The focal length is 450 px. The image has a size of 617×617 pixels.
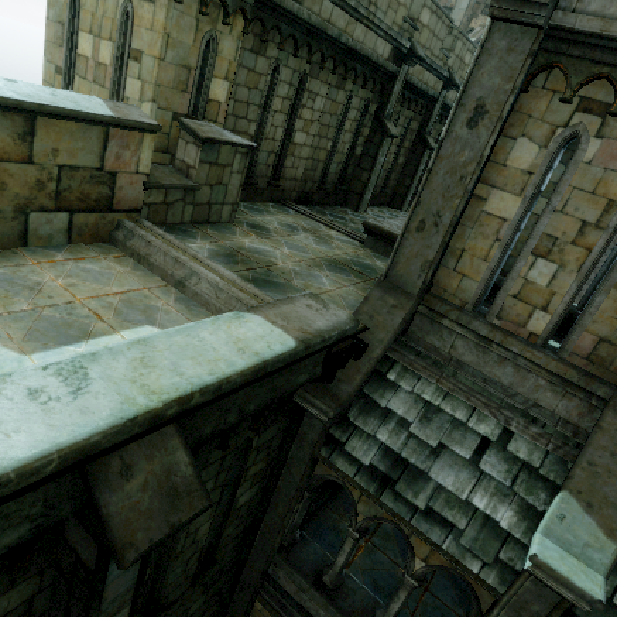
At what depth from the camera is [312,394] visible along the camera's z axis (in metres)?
5.85

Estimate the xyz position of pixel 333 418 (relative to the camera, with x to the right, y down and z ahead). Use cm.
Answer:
(33, 148, 604)

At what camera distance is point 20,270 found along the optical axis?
527 cm

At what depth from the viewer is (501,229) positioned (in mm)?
5903

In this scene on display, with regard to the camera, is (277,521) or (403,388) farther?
(277,521)

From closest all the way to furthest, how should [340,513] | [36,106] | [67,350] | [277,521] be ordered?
[67,350]
[36,106]
[277,521]
[340,513]

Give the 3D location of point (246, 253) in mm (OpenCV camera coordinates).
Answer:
(-1038, -906, 7488)

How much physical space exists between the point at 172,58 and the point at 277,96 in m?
2.85

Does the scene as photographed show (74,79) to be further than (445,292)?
Yes

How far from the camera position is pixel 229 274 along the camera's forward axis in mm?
6157

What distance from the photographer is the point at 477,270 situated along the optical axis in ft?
20.2

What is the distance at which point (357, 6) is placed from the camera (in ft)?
32.7

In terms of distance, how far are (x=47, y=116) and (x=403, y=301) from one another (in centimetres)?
504

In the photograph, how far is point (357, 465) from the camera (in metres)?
6.19

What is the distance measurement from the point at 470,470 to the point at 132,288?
4.93 metres

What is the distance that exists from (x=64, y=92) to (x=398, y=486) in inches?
263

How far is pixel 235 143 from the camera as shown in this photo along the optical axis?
25.5ft

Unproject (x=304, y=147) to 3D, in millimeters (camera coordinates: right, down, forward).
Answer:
(-118, -4056, 11472)

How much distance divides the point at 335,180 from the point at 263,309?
368 inches

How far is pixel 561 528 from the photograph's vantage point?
191 inches

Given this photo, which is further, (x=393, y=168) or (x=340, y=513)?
(x=393, y=168)

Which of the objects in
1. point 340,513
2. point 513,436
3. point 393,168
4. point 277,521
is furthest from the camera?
point 393,168

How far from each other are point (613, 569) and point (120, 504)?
17.7ft
